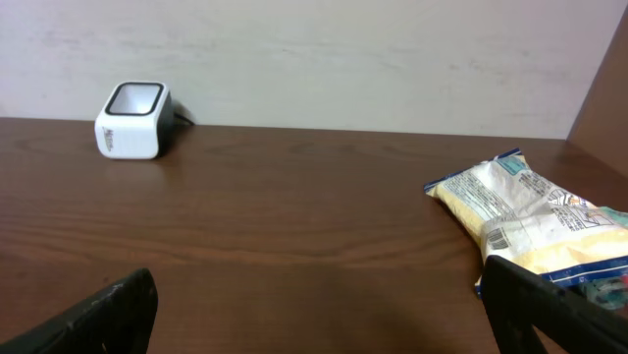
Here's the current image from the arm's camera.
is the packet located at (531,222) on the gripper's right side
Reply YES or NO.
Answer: YES
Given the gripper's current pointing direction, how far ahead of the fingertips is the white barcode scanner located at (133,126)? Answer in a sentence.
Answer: Ignoring sideways offset, the white barcode scanner located at (133,126) is ahead of the fingertips along the tool axis by 36.0 cm.
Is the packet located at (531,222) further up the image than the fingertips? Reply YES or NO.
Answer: YES.
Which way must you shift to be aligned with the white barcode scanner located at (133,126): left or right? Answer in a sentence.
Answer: To center on the white barcode scanner located at (133,126), the arm must translate left.
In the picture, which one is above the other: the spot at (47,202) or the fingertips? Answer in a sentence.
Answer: In the picture, the spot at (47,202) is above the fingertips.
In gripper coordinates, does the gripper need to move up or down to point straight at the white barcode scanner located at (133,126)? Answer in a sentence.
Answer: In gripper coordinates, pointing straight at the white barcode scanner located at (133,126) requires the gripper to move down.
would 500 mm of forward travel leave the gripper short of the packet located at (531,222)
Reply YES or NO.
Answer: NO
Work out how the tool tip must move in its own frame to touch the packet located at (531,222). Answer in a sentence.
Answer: The TCP reaches the packet located at (531,222) after a tool-frame translation of 21.2 cm right, 9.7 cm down and 19.0 cm forward.
